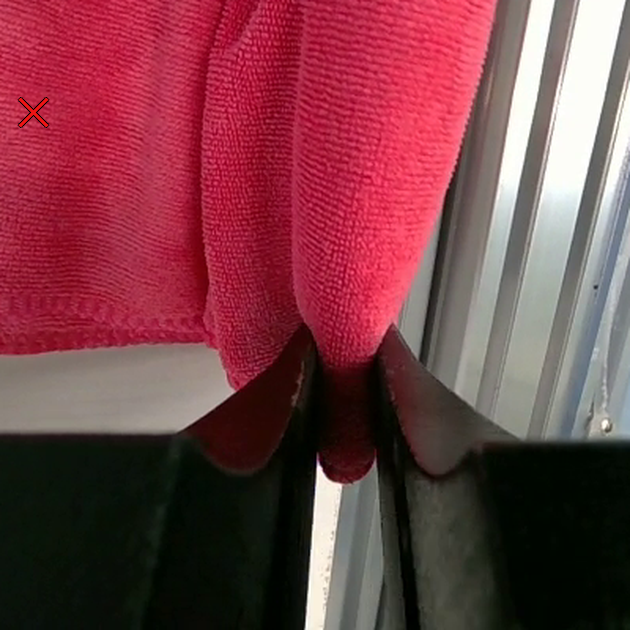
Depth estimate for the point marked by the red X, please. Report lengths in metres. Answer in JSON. {"answer_m": 0.136}
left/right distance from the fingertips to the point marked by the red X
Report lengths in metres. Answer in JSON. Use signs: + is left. {"left_m": 0.069}
